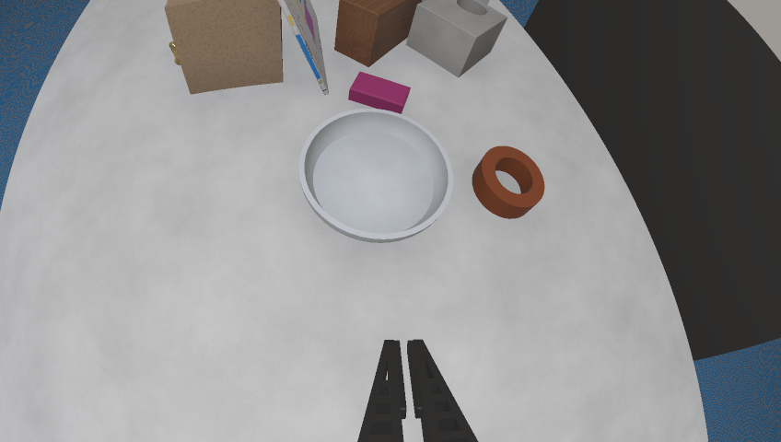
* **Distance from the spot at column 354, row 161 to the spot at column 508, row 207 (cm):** 11.3 cm
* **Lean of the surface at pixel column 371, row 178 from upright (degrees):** 90°
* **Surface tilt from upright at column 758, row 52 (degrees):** 0°
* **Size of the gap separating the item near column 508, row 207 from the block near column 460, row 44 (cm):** 9.6 cm
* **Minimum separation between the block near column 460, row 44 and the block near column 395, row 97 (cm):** 6.4 cm
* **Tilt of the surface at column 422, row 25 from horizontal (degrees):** 90°
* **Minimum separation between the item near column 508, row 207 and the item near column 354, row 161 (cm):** 2.4 cm
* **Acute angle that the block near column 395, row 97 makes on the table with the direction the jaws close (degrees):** 17°
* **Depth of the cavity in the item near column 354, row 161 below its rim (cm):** 1.6 cm
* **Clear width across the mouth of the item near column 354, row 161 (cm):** 9.4 cm
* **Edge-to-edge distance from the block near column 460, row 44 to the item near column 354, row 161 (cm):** 10.0 cm
